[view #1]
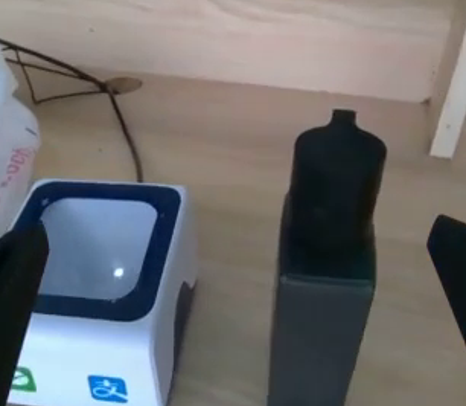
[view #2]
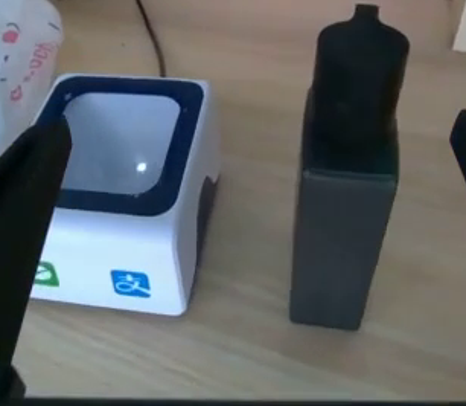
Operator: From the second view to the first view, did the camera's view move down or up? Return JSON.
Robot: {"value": "up"}
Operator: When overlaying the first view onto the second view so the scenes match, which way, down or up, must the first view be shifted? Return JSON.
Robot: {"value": "up"}
